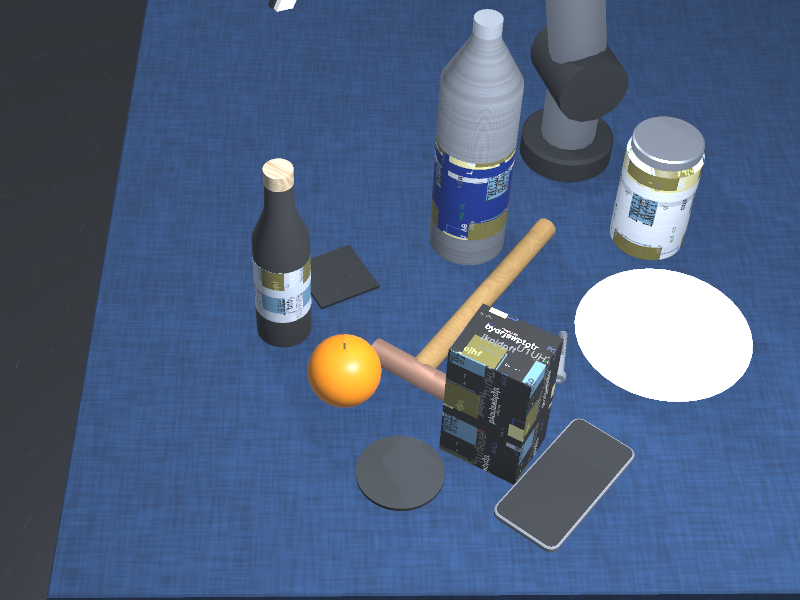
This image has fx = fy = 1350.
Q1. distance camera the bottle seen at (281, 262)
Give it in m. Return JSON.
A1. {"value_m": 1.37}

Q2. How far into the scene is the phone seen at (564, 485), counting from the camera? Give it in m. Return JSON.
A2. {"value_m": 1.35}

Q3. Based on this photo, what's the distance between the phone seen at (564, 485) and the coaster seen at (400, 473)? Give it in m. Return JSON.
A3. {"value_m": 0.16}

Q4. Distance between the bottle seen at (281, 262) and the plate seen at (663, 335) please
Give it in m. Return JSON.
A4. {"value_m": 0.43}

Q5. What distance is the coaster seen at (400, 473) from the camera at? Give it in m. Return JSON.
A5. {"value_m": 1.35}

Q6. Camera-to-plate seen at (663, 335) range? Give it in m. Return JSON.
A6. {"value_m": 1.49}

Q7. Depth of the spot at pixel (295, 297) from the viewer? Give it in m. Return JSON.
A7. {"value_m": 1.41}

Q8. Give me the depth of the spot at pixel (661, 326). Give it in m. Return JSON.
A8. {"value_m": 1.50}

